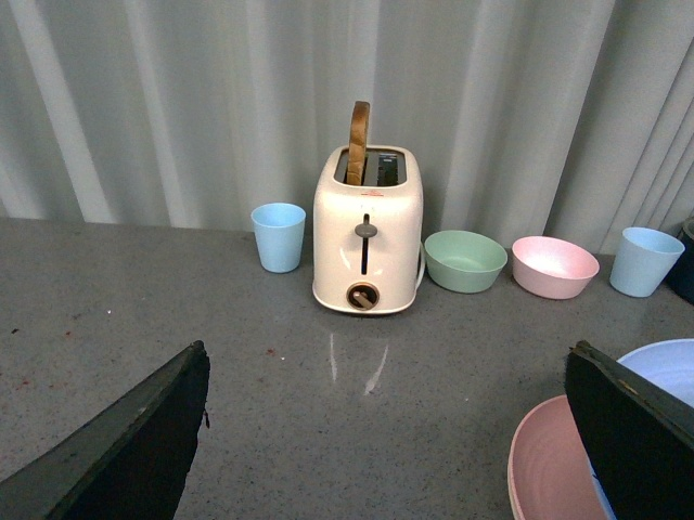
> If this photo were rotated a quarter turn clockwise, which part would the pink plate at column 536, row 446 end up in, bottom or top? Format: JSON
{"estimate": "bottom"}
> Which half of a non-mirrored copy of this photo contains the part of the pink plate at column 536, row 446, left or right? Format: JSON
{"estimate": "right"}
